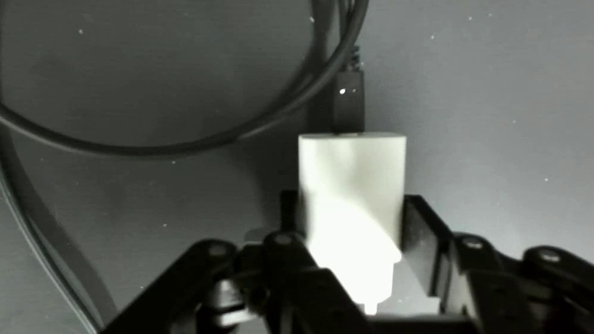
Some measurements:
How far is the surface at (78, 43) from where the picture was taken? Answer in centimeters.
17.7 centimeters
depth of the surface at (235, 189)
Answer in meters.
0.195 meters
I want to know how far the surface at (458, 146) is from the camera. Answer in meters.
0.202 meters
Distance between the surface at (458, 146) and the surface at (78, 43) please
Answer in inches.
6.7 inches
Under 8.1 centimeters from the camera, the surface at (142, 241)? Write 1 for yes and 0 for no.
0
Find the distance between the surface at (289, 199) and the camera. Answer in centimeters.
15.6 centimeters
